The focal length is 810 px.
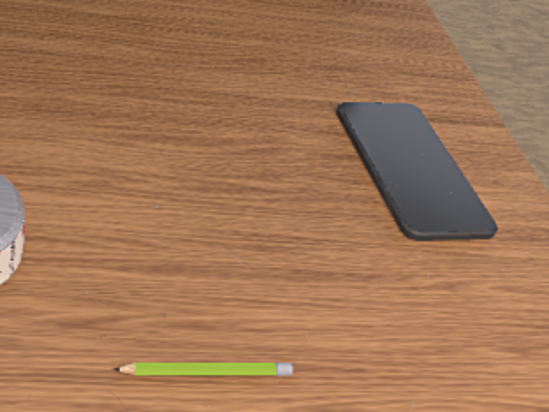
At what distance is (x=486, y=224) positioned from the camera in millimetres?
567

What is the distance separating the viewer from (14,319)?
413 mm

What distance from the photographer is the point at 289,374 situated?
430mm

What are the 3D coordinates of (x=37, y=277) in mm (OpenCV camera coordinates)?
(-132, 39, 439)

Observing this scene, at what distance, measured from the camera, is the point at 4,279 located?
423 mm

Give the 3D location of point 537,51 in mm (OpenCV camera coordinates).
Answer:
(846, -495, 2810)

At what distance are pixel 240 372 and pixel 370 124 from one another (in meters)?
0.267

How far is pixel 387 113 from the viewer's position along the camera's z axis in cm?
64.2

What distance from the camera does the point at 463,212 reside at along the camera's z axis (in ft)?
1.873

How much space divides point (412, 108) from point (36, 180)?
0.307 m

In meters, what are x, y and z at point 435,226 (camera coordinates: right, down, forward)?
(0.105, 0.014, 0.551)

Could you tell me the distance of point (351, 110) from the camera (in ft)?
2.078

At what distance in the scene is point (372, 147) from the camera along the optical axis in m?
0.603

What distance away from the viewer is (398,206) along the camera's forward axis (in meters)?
0.557
